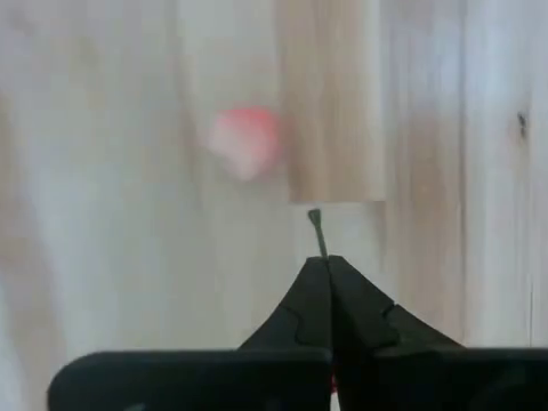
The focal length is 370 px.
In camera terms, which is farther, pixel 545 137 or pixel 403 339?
pixel 545 137

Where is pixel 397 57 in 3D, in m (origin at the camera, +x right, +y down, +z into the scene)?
(0.054, -0.064, 0.159)

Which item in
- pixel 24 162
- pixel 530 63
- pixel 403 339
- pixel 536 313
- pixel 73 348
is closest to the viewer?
pixel 403 339

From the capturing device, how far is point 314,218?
7.08 inches

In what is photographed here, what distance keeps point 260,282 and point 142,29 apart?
135 millimetres

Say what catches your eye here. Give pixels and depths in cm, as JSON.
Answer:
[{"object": "thin green stem", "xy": [315, 216], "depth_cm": 17.9}]

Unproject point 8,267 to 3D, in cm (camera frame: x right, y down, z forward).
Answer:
(-15.2, 3.6, 21.6)

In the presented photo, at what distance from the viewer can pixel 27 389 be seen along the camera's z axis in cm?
23.3

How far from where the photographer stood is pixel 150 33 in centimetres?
17.5

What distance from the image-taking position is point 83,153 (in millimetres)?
193

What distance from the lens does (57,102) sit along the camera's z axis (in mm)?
190

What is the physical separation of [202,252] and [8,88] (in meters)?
0.13

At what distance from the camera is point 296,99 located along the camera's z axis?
0.17 metres

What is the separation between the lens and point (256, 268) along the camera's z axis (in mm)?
190

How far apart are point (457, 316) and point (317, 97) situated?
0.13m

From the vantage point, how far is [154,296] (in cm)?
20.3

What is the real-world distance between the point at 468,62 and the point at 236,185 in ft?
0.39

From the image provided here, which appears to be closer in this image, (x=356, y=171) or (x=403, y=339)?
(x=403, y=339)
